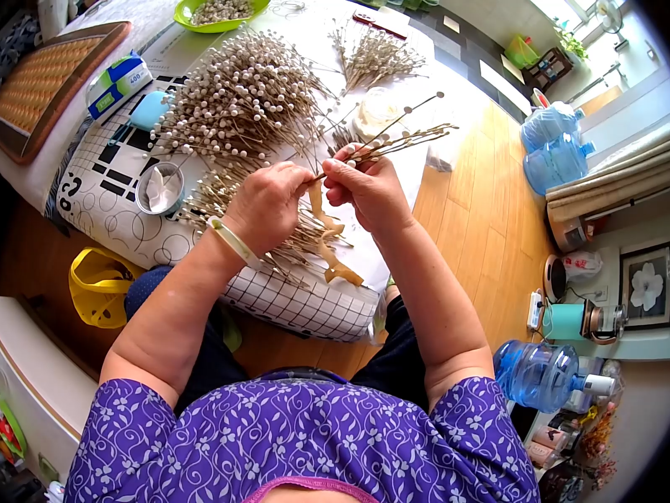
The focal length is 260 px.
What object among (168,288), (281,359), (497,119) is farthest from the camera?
(497,119)

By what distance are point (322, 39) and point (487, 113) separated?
3.788 feet

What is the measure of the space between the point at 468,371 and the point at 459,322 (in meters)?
0.062

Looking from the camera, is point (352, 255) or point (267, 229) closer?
point (267, 229)

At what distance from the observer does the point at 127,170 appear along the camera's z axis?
315 mm

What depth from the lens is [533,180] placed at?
3.669ft

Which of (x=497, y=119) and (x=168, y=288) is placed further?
(x=497, y=119)

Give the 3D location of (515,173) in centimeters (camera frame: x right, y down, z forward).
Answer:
(100.7, -42.5, 111.9)

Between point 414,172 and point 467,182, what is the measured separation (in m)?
0.706

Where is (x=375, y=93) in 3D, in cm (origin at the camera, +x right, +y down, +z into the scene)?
(7.5, -27.3, 38.1)

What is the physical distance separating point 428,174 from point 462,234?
0.275m

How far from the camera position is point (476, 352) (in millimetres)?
263

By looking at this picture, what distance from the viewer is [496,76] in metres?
1.330

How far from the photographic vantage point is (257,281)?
1.153 feet

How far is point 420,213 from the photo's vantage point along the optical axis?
2.978ft

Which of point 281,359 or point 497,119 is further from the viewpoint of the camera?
point 497,119

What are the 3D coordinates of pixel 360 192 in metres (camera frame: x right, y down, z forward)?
(0.027, -0.060, 0.259)

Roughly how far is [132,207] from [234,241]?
0.806 ft

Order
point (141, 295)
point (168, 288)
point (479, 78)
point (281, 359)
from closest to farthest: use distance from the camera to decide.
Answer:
point (168, 288), point (141, 295), point (281, 359), point (479, 78)

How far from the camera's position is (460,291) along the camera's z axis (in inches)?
10.99

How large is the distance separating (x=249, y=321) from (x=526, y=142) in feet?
5.703

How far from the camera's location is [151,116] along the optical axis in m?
0.316

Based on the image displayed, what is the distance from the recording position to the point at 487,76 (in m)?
1.279
